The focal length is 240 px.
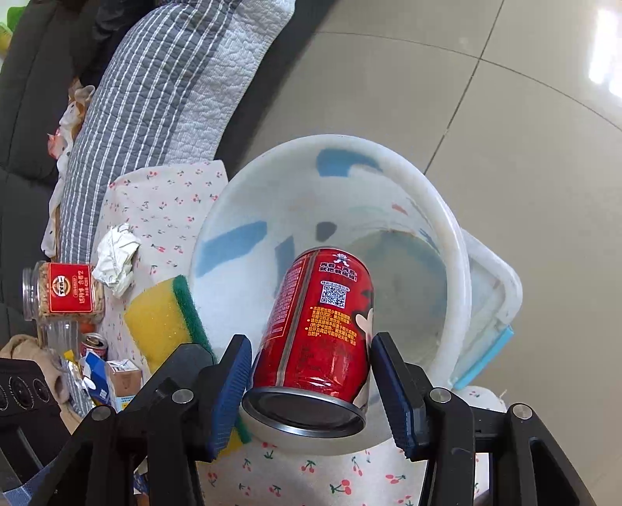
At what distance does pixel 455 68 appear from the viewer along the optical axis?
0.363 m

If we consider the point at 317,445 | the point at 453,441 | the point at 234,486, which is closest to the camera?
the point at 453,441

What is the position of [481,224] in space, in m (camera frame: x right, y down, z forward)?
(0.253, -0.053, 0.354)

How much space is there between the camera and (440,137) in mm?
390

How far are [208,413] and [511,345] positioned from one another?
1.376 feet

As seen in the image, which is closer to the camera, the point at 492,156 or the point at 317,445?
the point at 317,445

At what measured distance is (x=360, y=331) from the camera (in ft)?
0.346

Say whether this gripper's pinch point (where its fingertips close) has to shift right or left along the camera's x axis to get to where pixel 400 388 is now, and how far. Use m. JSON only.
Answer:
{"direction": "right", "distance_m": 0.027}

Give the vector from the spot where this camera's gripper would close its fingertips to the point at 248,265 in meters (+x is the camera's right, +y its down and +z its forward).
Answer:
(-0.049, -0.032, 0.081)

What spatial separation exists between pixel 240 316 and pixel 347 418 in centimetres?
13.5

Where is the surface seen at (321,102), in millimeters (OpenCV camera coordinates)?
(23, -346, 534)

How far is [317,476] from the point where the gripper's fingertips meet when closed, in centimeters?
10.6

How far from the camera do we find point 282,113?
600mm

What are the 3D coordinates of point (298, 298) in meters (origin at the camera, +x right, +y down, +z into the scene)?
(-0.005, 0.015, 0.111)

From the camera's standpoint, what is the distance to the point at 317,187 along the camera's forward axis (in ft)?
0.583

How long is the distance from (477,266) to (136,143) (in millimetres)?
524

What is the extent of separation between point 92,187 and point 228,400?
503 mm

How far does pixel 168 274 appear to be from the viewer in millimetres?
255

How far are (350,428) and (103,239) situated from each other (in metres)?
0.315

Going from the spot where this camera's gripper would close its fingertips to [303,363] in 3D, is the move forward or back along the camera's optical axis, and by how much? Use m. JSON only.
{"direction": "back", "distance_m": 0.038}

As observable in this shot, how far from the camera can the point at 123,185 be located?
37.4 cm

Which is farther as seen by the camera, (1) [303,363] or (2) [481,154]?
(2) [481,154]

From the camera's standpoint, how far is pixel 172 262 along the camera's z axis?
27.7cm

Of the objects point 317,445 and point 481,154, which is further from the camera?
point 481,154

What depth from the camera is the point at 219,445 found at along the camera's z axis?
0.204ft

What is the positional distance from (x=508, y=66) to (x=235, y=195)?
1.682ft

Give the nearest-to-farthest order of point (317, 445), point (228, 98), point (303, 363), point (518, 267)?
point (303, 363) < point (317, 445) < point (518, 267) < point (228, 98)
